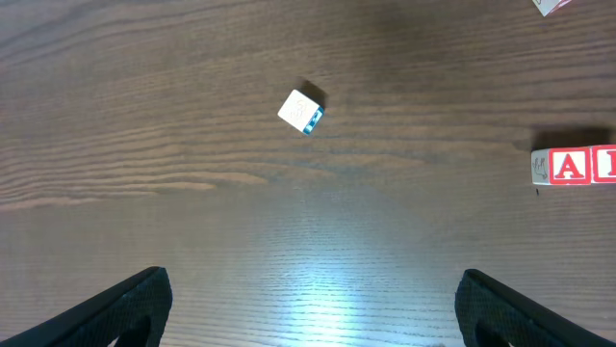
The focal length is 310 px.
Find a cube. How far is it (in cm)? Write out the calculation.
Position in the image: (561, 168)
Endpoints: (561, 148), (561, 184)
Span in pixels = 184 − 148 = 36 px
True span ≈ 2.9 cm
Depth = focal length × true span / span in pixels = 310 × 2.9 / 36 = 25.0 cm
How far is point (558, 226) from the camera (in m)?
0.279
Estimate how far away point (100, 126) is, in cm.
38.1
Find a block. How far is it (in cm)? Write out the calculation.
Position in the image: (300, 111)
Endpoints: (285, 101), (317, 122)
Span in pixels = √((317 − 285)² + (122 − 101)²) = 38 px
True span ≈ 3.7 cm
Depth = focal length × true span / span in pixels = 310 × 3.7 / 38 = 30.2 cm
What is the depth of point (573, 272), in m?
0.276
